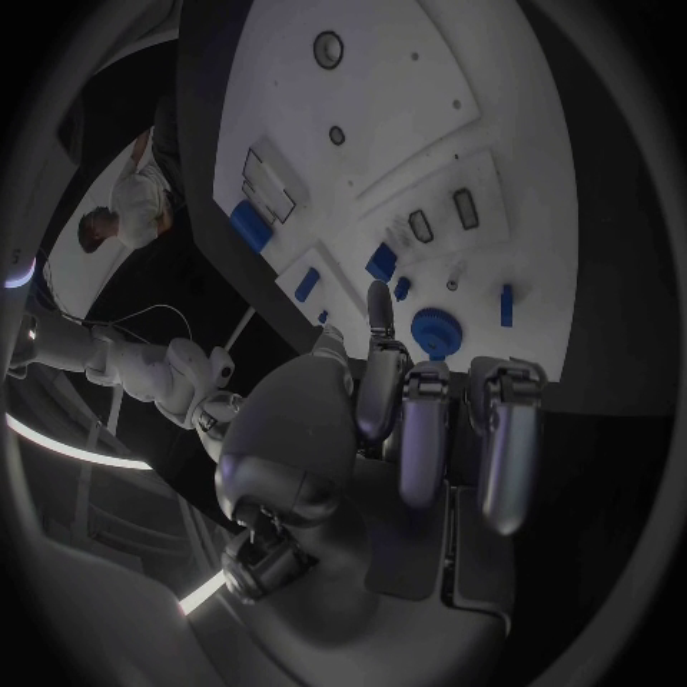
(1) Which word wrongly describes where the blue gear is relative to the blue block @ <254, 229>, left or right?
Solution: left
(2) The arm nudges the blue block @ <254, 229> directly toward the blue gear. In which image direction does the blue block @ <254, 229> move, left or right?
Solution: right
